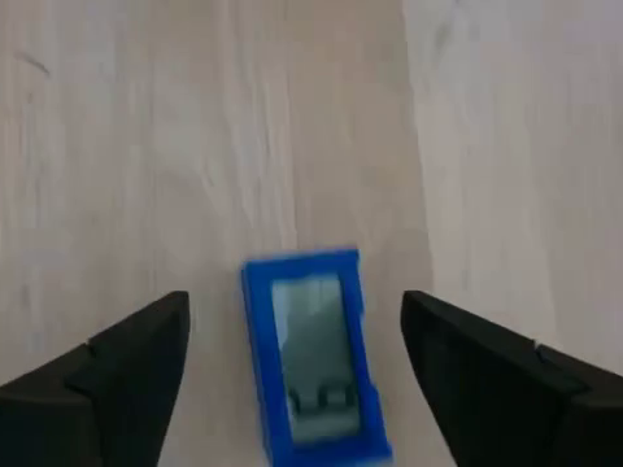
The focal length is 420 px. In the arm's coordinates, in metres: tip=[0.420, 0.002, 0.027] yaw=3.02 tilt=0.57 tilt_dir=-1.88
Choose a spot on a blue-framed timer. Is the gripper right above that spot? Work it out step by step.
Blue-framed timer: at (322, 422)
Spot straight below the gripper: (289, 305)
Error right in the picture ~ 0.009 m
Error up in the picture ~ -0.031 m
Picture right, in the arm's axes = (cos(yaw), sin(yaw)) = (cos(3.02), sin(3.02)) = (-0.993, 0.121)
Picture up, in the arm's axes = (-sin(yaw), cos(yaw)) = (-0.121, -0.993)
Move = error right * picture right + error up * picture up = 0.009 * (-0.993, 0.121) + (-0.031) * (-0.121, -0.993) = (-0.005, 0.032) m
Target = tip + move = (0.420, 0.002) + (-0.005, 0.032) = (0.415, 0.034) m
Length of the move = sqrt((-0.005)**2 + 0.032**2) = 0.032 m
Lined up (within 0.02 m)? 0.032 >= 0.02, so no
